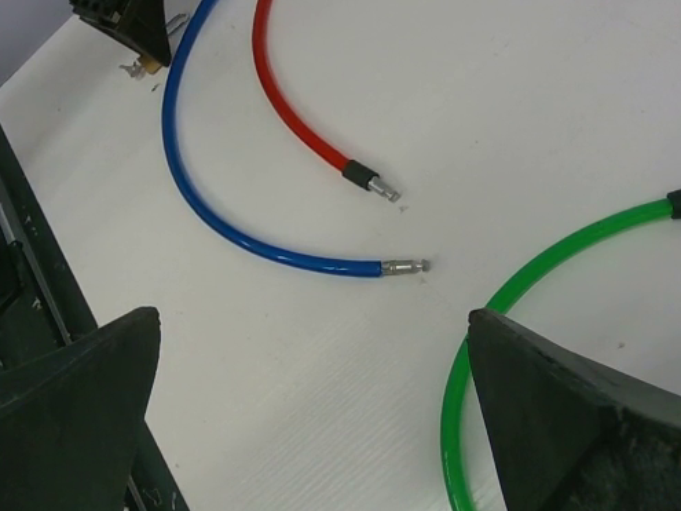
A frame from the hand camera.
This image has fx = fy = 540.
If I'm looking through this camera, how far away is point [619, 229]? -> 0.34 metres
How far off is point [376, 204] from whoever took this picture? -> 0.42 metres
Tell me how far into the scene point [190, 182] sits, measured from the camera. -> 0.51 metres
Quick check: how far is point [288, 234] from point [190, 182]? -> 0.13 metres
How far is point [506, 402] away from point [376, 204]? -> 0.31 metres
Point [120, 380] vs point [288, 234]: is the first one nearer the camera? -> Yep
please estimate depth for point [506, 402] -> 0.12 metres
